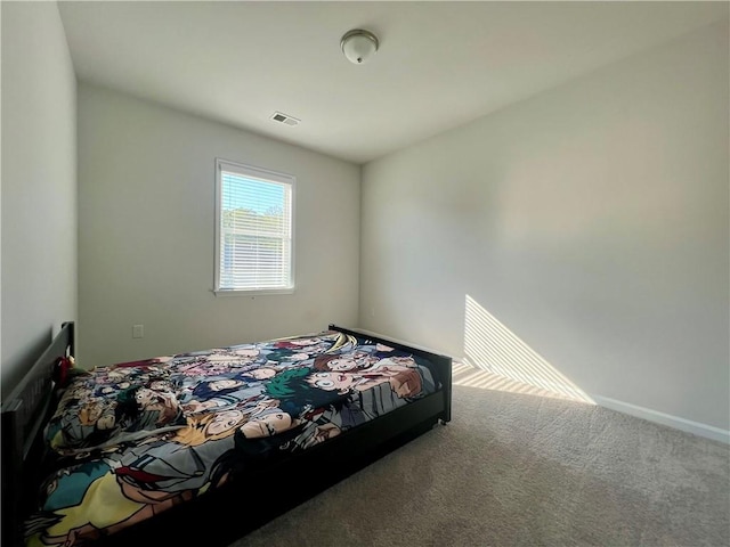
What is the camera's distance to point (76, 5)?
6.36 feet

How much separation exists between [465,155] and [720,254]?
2240 mm

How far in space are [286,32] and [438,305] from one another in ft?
9.98

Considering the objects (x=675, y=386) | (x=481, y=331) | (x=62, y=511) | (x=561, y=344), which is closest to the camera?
(x=62, y=511)

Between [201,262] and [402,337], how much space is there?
2.70 meters

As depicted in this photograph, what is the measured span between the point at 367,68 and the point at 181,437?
2775 millimetres

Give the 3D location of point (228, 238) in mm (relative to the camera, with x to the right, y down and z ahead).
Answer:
(-1608, -410, 3578)

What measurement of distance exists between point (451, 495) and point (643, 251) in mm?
2257

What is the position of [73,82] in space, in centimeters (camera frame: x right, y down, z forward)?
(-243, -160, 253)

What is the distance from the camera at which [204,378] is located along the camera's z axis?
1.89 metres

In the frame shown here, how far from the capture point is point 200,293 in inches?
133

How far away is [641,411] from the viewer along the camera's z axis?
2.32 metres

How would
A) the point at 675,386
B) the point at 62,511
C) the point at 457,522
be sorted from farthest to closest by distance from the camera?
the point at 675,386
the point at 457,522
the point at 62,511

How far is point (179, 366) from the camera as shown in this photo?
6.86 ft

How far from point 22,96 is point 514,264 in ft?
11.6

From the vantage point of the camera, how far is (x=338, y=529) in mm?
1334

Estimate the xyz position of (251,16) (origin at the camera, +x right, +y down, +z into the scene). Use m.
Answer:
(-0.75, -1.70, 2.00)

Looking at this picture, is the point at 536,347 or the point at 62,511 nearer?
the point at 62,511

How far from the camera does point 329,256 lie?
4469 millimetres

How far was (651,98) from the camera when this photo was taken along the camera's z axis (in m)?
2.26

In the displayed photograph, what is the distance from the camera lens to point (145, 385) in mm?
1581

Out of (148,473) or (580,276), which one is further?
(580,276)
